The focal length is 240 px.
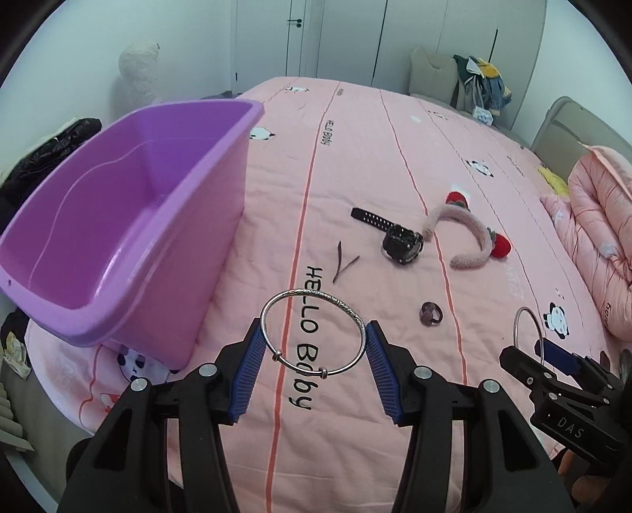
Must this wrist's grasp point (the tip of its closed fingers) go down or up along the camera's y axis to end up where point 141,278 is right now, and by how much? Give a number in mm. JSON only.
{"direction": "up", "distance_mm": 28}

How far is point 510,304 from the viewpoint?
13.33 inches

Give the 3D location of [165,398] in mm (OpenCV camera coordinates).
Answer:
(-51, 45, 60)

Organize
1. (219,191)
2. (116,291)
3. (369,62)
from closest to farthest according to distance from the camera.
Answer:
(116,291), (219,191), (369,62)

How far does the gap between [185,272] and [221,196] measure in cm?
9.8

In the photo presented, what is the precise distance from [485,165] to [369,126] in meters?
0.472

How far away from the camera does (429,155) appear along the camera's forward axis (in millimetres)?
643

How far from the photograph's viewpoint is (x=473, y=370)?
26.6cm

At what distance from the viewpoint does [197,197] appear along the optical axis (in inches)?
5.91

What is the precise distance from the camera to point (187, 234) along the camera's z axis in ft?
0.579

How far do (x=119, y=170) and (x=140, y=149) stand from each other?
60 mm

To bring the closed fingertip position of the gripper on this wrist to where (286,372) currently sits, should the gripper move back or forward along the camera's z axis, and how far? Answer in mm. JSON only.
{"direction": "forward", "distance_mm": 123}

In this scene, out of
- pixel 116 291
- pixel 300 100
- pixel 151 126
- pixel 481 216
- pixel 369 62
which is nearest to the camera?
pixel 116 291

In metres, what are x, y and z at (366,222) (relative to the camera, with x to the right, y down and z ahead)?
(0.087, -0.072, 0.415)

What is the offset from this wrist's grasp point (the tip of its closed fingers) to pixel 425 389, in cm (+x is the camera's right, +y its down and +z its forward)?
(3.5, 0.5, -6.6)

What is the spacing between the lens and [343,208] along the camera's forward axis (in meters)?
0.429

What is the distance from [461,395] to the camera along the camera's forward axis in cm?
6.3

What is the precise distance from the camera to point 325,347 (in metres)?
0.279

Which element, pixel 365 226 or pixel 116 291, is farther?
pixel 365 226

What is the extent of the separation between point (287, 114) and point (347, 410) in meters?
0.827

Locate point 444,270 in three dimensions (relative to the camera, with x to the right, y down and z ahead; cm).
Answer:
(21.6, 1.2, 37.2)

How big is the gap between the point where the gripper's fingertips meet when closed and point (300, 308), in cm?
17.9

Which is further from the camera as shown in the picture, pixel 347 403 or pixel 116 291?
pixel 347 403

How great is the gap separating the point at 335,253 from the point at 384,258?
80 millimetres

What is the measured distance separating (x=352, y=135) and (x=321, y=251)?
461 millimetres

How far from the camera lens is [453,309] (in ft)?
1.070

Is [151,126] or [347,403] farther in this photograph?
[151,126]
